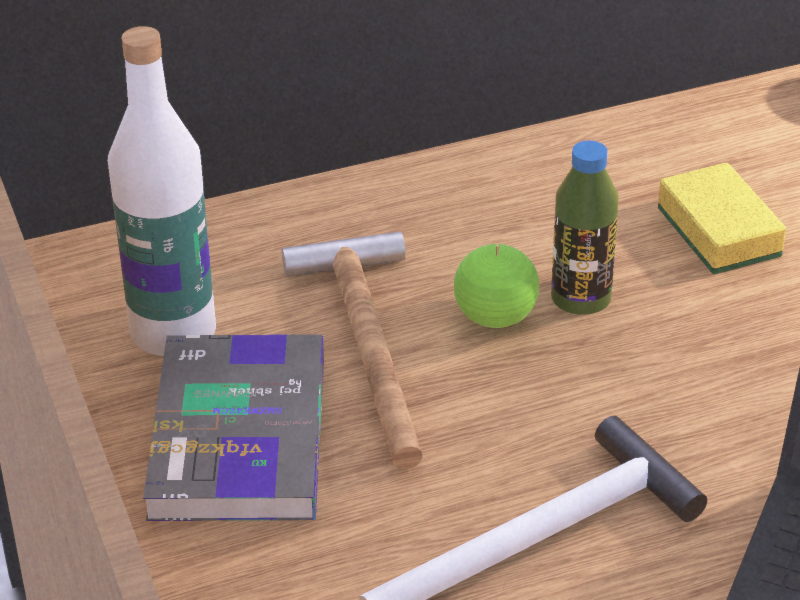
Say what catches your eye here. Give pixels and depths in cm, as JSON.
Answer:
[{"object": "sponge", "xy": [721, 218], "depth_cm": 181.8}]

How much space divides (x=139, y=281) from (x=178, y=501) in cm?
21.5

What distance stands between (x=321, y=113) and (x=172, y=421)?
59.9cm

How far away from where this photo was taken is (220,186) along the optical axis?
2.15 m

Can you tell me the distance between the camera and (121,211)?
1.65 metres

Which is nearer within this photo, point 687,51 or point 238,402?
point 238,402

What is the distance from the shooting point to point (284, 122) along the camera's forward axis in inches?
83.73

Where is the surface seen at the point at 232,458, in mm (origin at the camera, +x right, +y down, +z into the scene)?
(-134, 127, 1594)

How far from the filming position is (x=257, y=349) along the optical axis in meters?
1.70

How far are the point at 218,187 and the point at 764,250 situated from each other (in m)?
0.63

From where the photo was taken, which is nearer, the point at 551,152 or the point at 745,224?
the point at 745,224

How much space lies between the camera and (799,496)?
1572mm

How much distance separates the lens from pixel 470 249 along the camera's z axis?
184.2cm

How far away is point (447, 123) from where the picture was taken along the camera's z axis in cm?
220.7

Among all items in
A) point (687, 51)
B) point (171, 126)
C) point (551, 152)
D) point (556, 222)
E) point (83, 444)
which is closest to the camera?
point (83, 444)

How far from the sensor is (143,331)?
5.645 ft

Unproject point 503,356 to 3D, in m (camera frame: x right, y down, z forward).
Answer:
(0.090, 0.049, 1.725)

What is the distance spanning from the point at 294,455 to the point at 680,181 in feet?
1.63
